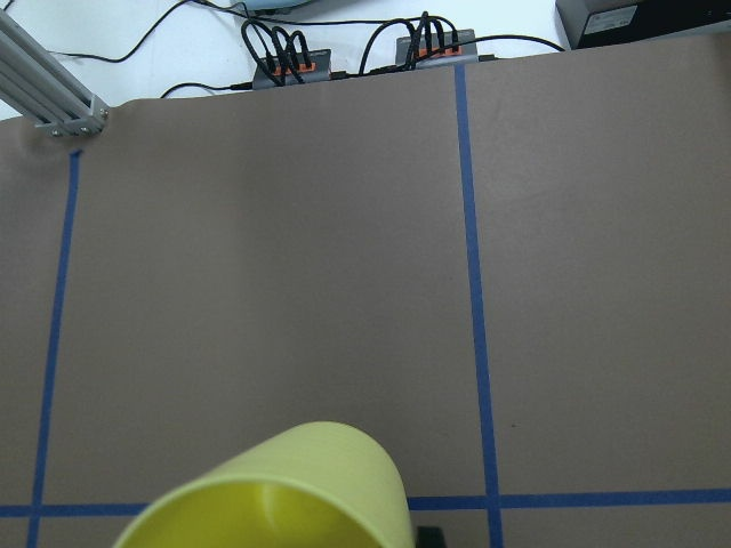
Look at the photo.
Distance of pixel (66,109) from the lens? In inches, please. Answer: 20.8 inches
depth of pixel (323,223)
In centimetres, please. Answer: 48.8 centimetres
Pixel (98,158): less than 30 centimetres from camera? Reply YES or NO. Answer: NO
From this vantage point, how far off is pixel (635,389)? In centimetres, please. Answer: 41.7 centimetres
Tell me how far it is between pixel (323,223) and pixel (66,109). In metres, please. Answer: 0.290 metres
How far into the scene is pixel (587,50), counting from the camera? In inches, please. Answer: 19.6 inches
